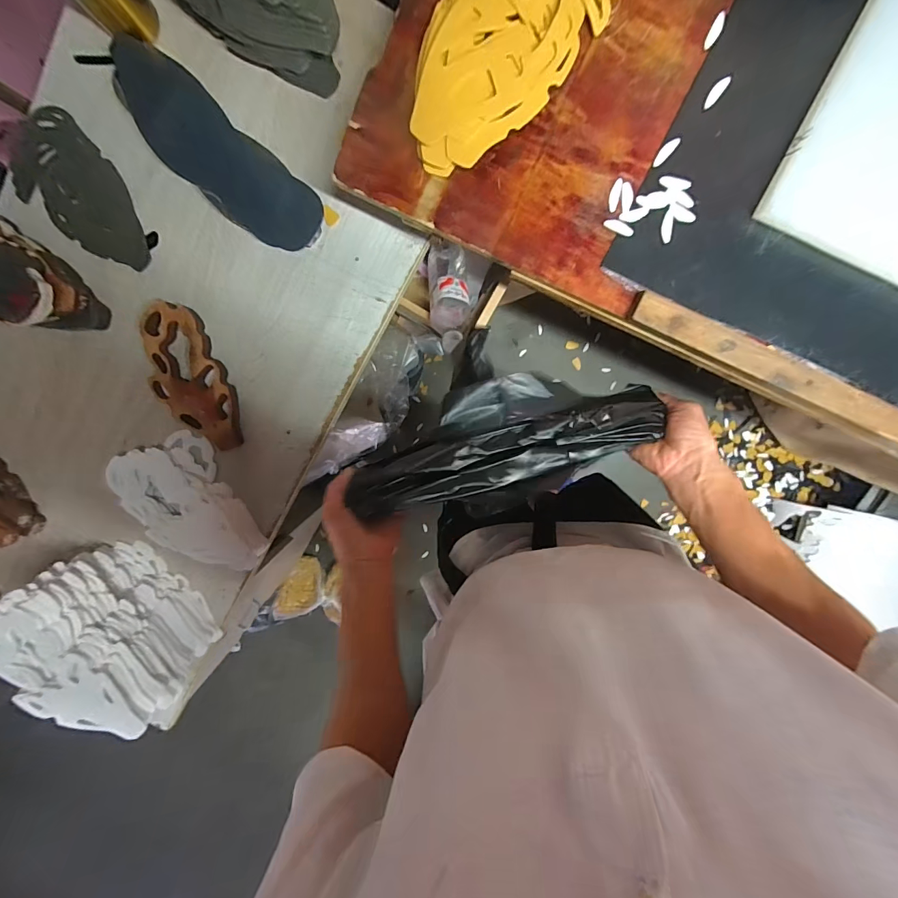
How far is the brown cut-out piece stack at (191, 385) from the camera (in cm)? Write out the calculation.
Edges: (152, 302), (225, 451)
Physical size ≈ 25.2 cm
Size in pixels = √((225 - 152)² + (451 - 302)²) = 166 px
Focal length ≈ 400 px
Distance from the camera = focal length · physical size / size in pixels = 400 · 25.2 / 166 = 60.7 cm
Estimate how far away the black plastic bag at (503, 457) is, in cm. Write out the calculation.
Edges: (344, 497), (657, 394)
Physical size ≈ 38.7 cm
Size in pixels = √((657 - 344)² + (497 - 394)²) = 330 px
Distance from the camera = focal length · physical size / size in pixels = 400 · 38.7 / 330 = 46.9 cm
